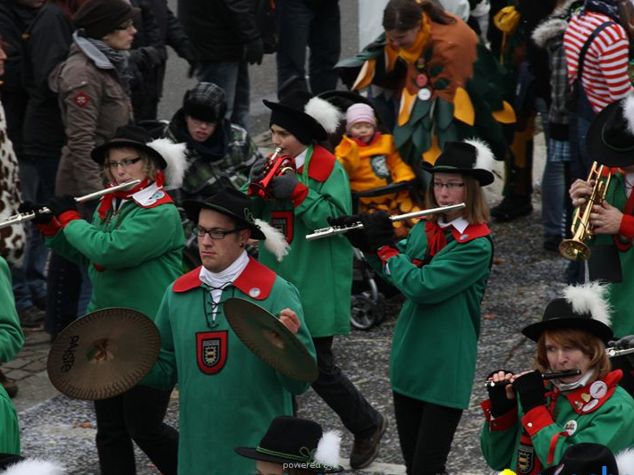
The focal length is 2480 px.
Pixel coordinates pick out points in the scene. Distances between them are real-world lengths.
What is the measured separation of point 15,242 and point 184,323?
5892 mm

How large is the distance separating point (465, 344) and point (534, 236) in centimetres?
939

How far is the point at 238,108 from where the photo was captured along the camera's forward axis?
77.2 feet

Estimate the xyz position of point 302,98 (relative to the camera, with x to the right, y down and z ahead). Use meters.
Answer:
(-0.09, -0.84, 15.02)

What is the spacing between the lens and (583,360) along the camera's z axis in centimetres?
1008

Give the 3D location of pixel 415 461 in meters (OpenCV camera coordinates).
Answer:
(0.48, 1.10, 12.22)

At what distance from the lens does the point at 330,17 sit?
24955mm

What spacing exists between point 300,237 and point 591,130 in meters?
2.23

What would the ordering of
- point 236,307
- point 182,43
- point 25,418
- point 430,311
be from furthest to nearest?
point 182,43 → point 25,418 → point 430,311 → point 236,307

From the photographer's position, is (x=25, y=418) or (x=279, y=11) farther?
(x=279, y=11)

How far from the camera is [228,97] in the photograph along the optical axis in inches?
876

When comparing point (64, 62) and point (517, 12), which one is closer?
point (64, 62)

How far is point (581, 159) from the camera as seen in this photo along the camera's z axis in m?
18.9

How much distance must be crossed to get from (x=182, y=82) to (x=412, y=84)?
499 inches

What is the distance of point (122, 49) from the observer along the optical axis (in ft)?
56.3

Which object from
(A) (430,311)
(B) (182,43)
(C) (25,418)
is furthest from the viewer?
(B) (182,43)

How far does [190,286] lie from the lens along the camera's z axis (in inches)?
441

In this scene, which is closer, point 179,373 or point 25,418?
point 179,373

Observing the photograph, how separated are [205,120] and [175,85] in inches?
626

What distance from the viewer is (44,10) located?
1803 cm

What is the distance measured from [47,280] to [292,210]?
11.1 ft

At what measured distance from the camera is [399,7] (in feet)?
59.9

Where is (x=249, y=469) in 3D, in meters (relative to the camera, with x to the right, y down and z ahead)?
(-0.30, 1.03, 11.01)
